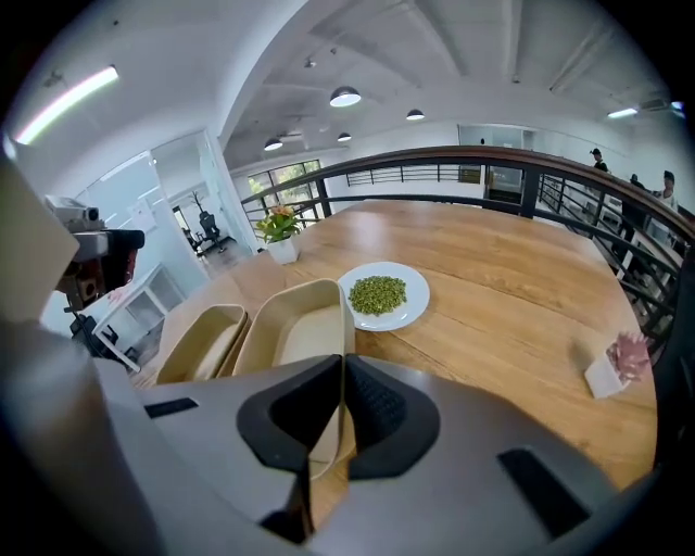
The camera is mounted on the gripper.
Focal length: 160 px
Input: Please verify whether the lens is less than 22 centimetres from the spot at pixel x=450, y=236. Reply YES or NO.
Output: NO
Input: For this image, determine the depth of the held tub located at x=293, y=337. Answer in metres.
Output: Looks like 0.177 metres.
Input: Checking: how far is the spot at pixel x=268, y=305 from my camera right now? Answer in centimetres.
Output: Roughly 17.9 centimetres from the viewpoint.
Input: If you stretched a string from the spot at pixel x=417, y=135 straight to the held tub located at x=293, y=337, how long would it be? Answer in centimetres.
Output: approx 658.5 centimetres
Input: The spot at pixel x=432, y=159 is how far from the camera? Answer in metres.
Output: Its depth is about 0.606 metres.
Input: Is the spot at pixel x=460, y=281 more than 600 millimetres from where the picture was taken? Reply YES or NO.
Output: NO
